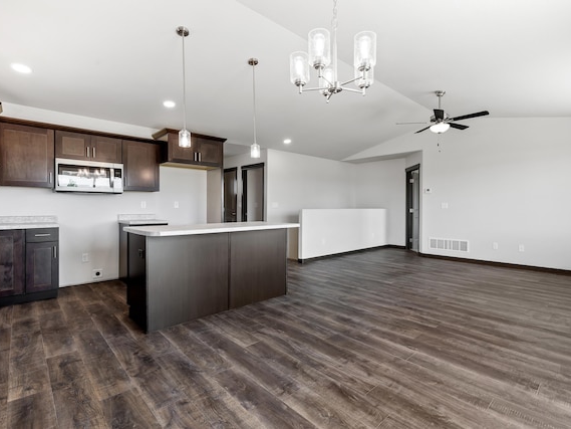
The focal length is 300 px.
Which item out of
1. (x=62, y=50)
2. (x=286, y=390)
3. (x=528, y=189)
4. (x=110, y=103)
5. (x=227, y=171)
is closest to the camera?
(x=286, y=390)

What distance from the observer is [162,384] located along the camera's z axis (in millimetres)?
1935

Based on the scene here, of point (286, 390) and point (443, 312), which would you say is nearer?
point (286, 390)

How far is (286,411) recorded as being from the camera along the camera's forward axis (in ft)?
5.43

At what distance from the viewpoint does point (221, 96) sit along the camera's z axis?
4.07 metres

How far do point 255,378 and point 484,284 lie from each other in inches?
148

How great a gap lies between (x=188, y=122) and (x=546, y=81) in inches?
188

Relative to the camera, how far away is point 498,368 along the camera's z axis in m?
2.03

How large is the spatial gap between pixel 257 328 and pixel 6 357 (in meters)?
1.89

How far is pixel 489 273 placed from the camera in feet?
15.9

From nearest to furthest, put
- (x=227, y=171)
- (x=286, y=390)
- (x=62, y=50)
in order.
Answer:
(x=286, y=390), (x=62, y=50), (x=227, y=171)

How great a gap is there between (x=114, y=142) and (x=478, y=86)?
508cm

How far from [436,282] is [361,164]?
16.1 ft

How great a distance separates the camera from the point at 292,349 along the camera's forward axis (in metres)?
2.37

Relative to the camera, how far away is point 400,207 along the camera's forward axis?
25.2ft

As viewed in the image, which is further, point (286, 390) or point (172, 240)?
point (172, 240)

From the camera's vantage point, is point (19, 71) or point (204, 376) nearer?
point (204, 376)

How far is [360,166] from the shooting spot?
860cm

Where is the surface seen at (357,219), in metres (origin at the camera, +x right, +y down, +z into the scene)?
(1.75, 0.12, 7.04)

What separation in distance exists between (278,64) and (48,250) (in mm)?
3540

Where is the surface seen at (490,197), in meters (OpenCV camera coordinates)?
(3.92, -0.33, 5.48)

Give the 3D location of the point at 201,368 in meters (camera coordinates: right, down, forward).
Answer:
(-0.59, 1.08, 2.12)

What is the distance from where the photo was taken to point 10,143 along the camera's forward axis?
374cm
